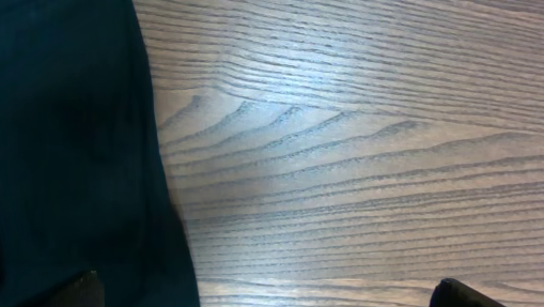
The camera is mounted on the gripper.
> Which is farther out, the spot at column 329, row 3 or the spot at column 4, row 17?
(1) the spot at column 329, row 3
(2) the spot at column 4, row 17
1
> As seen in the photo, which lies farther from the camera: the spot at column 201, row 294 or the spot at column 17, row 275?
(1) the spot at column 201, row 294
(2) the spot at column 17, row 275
1
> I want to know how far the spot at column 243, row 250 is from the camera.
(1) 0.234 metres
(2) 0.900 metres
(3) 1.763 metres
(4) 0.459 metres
1
